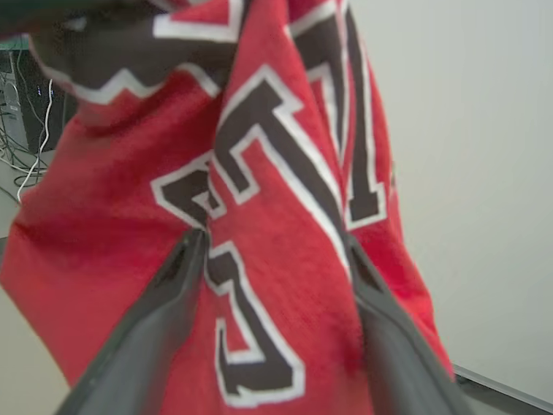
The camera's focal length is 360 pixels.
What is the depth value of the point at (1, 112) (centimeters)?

Approximately 159.1 cm.

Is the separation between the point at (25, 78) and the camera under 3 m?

yes

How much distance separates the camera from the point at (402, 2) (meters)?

Looks like 0.527 m.

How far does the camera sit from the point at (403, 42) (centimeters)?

I'd estimate 54.3 cm.

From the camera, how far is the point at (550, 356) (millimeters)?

The point at (550, 356) sits about 580 mm away.

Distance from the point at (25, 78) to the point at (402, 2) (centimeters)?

That's roughly 159.1 cm.

